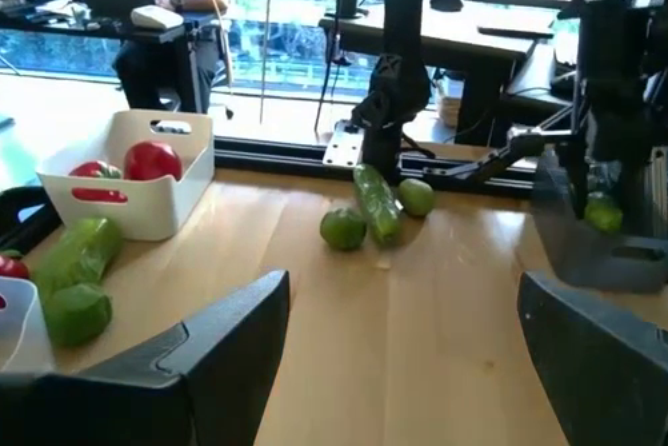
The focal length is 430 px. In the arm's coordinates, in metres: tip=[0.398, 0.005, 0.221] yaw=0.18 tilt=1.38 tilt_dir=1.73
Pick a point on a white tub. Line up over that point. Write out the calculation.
White tub: at (140, 183)
Going straight down, the gripper lands: below the image
Offset right in the image ≈ -0.235 m
Offset up in the image ≈ 0.311 m
Image right, in the arm's axes = (cos(yaw), sin(yaw)) = (cos(0.18), sin(0.18)) = (0.984, 0.179)
Image up, in the arm's axes = (-sin(yaw), cos(yaw)) = (-0.179, 0.984)
Move = offset right × image right + offset up × image up = -0.235 × (0.984, 0.179) + 0.311 × (-0.179, 0.984) = (-0.287, 0.264) m
Target = tip + move = (0.398, 0.005) + (-0.287, 0.264) = (0.111, 0.269) m
Length of the move = √((-0.287)² + 0.264²) = 0.390 m
Already lined up (within 0.02 m)? 0.390 ≥ 0.02, so no
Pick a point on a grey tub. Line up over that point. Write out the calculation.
Grey tub: at (612, 243)
Going straight down, the gripper lands: below the image
Offset right in the image ≈ 0.255 m
Offset up in the image ≈ 0.280 m
Image right, in the arm's axes = (cos(yaw), sin(yaw)) = (cos(0.18), sin(0.18)) = (0.984, 0.179)
Image up, in the arm's axes = (-sin(yaw), cos(yaw)) = (-0.179, 0.984)
Move = offset right × image right + offset up × image up = 0.255 × (0.984, 0.179) + 0.280 × (-0.179, 0.984) = (0.201, 0.321) m
Target = tip + move = (0.398, 0.005) + (0.201, 0.321) = (0.599, 0.326) m
Length of the move = √(0.201² + 0.321²) = 0.379 m
Already lined up (within 0.02 m)? 0.379 ≥ 0.02, so no
